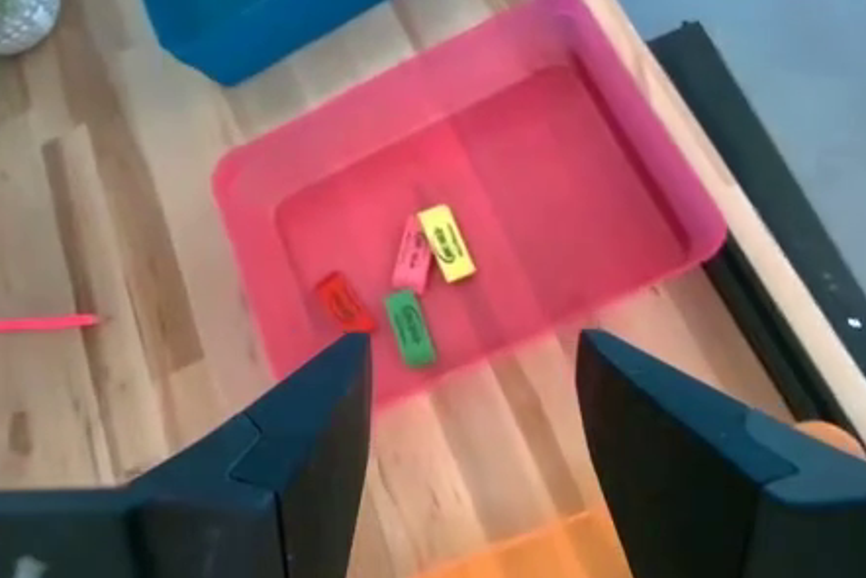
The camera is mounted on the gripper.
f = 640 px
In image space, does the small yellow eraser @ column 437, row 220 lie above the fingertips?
yes

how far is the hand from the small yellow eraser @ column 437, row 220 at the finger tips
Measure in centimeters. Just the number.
30.5

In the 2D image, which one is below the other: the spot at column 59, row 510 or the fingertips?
the spot at column 59, row 510

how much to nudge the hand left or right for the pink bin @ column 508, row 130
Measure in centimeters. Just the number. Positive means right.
+4.8

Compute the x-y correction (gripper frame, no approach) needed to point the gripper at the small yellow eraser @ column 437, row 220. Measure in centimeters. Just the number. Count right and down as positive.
(-0.1, +7.1)

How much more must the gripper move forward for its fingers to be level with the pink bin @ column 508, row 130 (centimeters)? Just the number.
34.0

